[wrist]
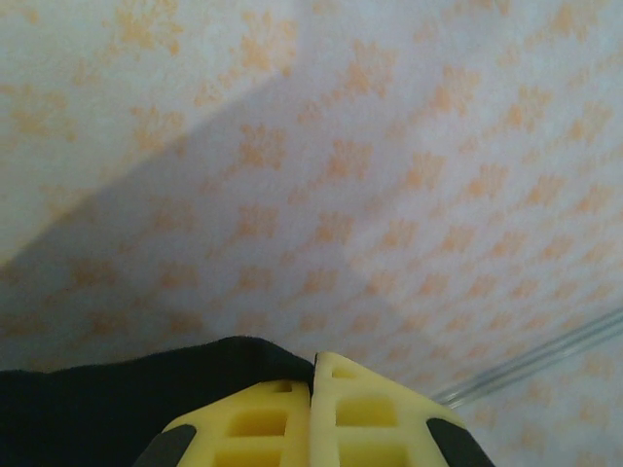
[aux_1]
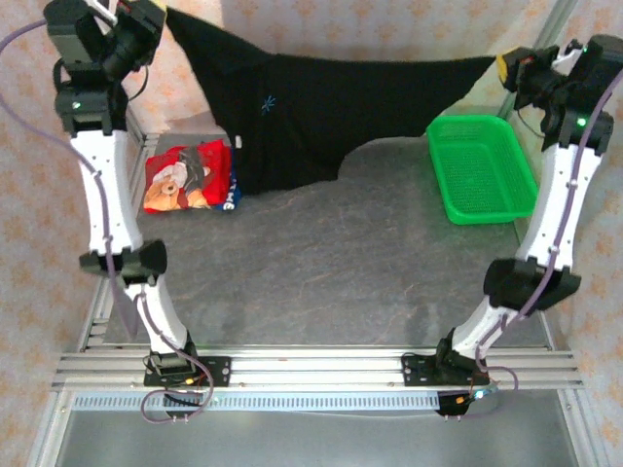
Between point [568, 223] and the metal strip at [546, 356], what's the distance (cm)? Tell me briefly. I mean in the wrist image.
Somewhere around 40.2 cm.
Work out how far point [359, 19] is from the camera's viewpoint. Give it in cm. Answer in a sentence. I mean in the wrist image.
Its depth is about 31.5 cm.
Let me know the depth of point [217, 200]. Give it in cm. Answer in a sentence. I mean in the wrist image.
It's roughly 40.3 cm from the lens.
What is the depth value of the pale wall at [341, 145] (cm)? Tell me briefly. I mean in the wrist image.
39.3 cm, roughly.
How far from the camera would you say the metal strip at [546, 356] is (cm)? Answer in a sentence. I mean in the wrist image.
The depth is 81.9 cm.
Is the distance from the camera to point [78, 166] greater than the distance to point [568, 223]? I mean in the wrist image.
No.
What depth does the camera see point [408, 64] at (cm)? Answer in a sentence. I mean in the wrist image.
The depth is 34.9 cm.
